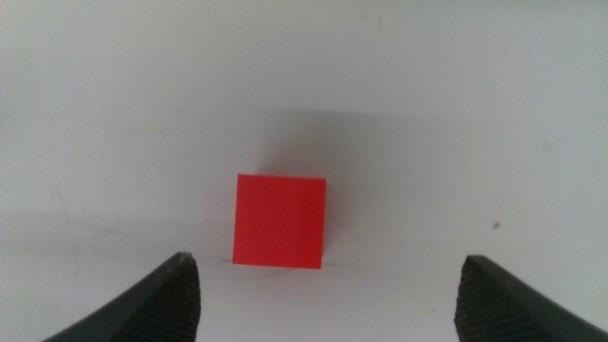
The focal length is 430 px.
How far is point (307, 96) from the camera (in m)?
0.296
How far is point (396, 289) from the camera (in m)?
0.288
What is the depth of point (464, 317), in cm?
11.4
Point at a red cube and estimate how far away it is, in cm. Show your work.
Position in the image: (279, 200)
Edge pixels: (276, 266), (282, 177)
Span in pixels = sqrt((282 - 276)^2 + (266 - 177)^2) = 89 px
Real span: about 4.1 cm
Depth = focal length * real span / span in pixels = 430 * 4.1 / 89 = 19.8 cm
